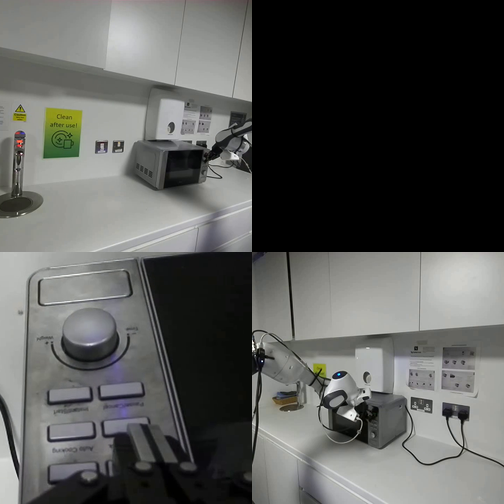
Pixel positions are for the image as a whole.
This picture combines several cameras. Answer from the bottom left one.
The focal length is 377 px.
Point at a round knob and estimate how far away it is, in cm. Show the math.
Location: (88, 333)
Edge pixels: (62, 334), (118, 334)
Apparent size = 118 − 62 = 56 px
True size ≈ 3.1 cm
Depth = focal length × true size / apparent size = 377 × 3.1 / 56 = 20.9 cm
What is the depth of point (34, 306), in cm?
24.0
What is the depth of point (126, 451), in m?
0.14
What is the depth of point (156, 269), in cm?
24.9
